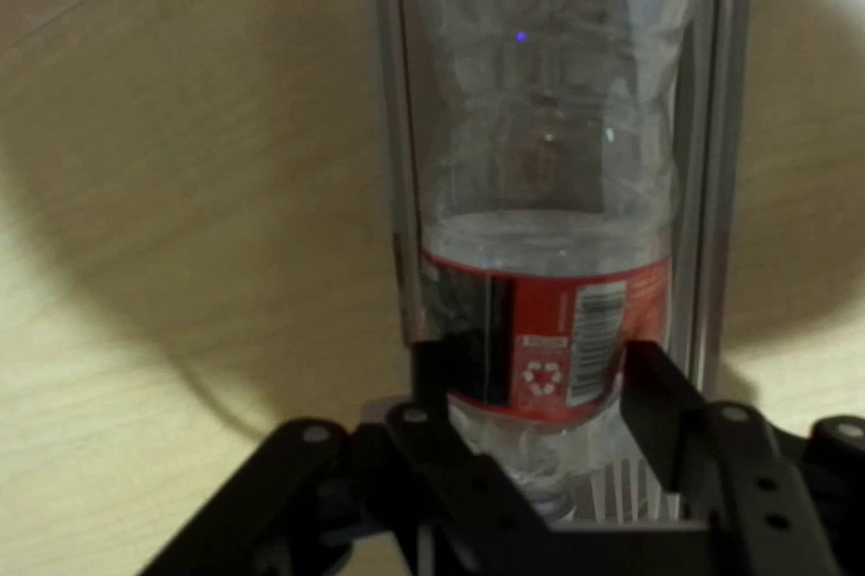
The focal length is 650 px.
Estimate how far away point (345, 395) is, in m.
0.253
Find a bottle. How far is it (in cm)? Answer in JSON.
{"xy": [548, 193], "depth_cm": 14.9}
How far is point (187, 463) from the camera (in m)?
0.284
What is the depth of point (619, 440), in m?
0.167
